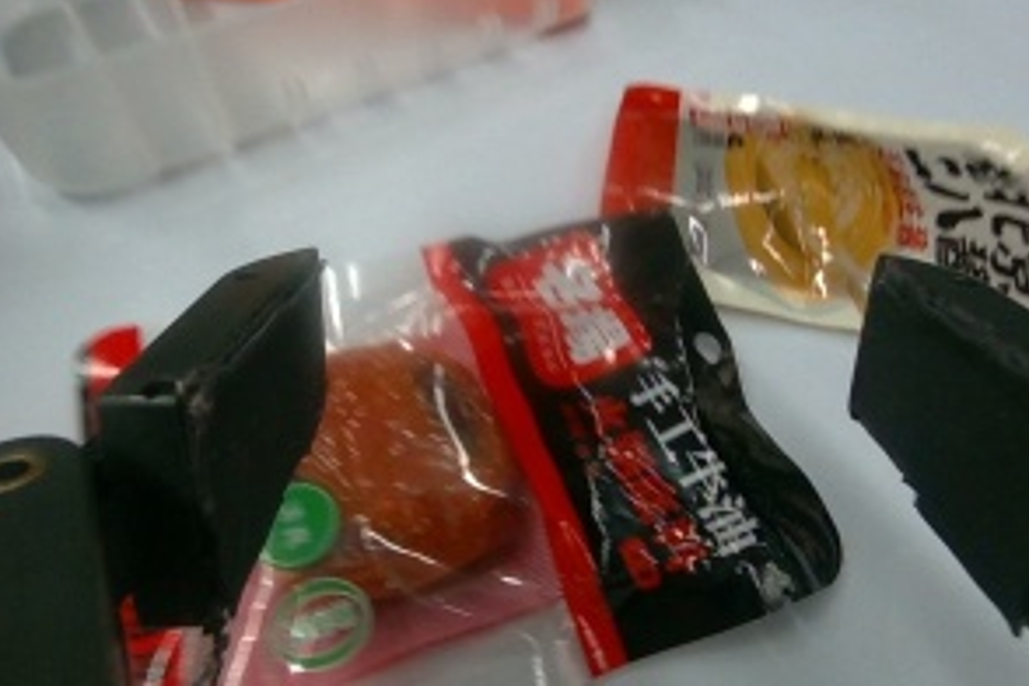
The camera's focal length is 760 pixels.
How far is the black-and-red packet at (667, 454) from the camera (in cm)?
18.4
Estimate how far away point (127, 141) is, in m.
0.23
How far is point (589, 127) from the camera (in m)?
0.27
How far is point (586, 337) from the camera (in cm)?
19.3
